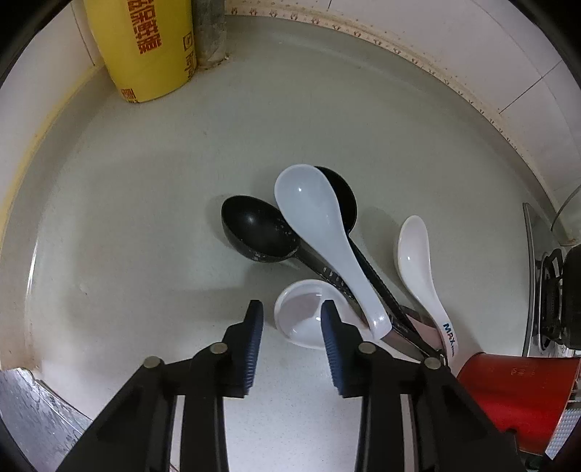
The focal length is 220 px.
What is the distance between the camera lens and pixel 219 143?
0.15 meters

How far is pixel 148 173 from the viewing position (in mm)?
135

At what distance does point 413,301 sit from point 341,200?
9.5 centimetres

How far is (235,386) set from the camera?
0.06 m

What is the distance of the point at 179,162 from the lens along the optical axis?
0.459ft

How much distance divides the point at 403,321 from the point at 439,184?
0.465 ft

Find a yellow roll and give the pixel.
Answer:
[145,47]

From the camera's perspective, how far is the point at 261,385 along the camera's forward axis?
4.74 inches

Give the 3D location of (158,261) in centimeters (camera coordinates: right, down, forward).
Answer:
(-8.3, 0.8, 12.5)

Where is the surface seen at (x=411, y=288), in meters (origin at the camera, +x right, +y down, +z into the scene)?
(0.085, 0.028, 0.138)

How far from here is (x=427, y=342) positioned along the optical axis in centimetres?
13.2

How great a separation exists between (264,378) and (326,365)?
0.04 m

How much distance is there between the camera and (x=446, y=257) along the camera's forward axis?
0.16m

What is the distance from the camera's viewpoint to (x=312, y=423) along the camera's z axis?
0.391 feet

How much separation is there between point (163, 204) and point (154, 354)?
0.10 m

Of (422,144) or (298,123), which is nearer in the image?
(298,123)

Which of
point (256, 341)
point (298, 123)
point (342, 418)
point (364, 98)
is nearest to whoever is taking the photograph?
point (256, 341)

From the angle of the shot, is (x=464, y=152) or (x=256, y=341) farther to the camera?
(x=464, y=152)
